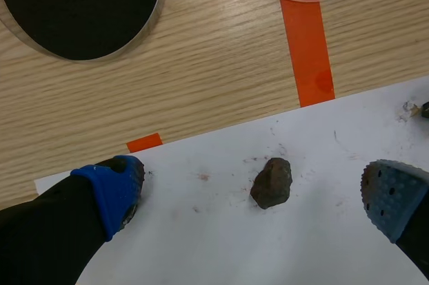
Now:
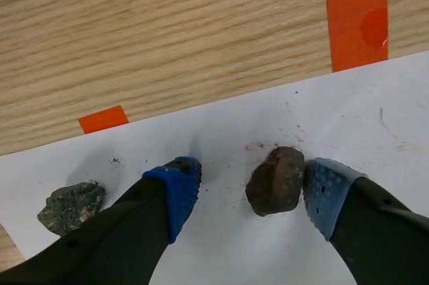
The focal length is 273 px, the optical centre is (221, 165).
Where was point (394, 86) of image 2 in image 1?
[342, 116]
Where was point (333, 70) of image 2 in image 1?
[301, 106]
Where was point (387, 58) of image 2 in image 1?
[334, 98]
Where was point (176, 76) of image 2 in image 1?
[197, 112]
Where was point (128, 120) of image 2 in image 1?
[162, 143]
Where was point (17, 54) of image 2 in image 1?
[90, 99]
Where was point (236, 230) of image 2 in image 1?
[239, 225]
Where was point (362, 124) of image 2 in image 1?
[324, 142]
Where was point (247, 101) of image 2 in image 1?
[245, 128]
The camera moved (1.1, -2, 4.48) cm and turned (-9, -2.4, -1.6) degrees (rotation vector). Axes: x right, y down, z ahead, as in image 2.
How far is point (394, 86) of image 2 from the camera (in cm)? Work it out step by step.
In image 1: (342, 116)
Lens distortion: small
With the camera's turn undone = (342, 116) rotated by (9, 2.4, 1.6) degrees = (363, 72)
Disparity in x = 363 - 394 = -31 px
Pixels from centre = 363 - 221 = 142 px
Depth = (focal length × move right - pixels from centre × move ahead) / disparity = (273 × 1.1 - 142 × 4.48) / (-31) = (300.3 - 636.16) / (-31) = -335.86 / (-31) = 10.8 cm
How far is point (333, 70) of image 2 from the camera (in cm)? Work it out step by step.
In image 1: (301, 106)
Lens distortion: small
With the camera's turn undone = (301, 106) rotated by (9, 2.4, 1.6) degrees = (320, 61)
Disparity in x = 320 - 333 = -13 px
Pixels from centre = 320 - 221 = 99 px
Depth = (focal length × move right - pixels from centre × move ahead) / disparity = (273 × 1.1 - 99 × 4.48) / (-13) = (300.3 - 443.52) / (-13) = -143.22 / (-13) = 11.0 cm
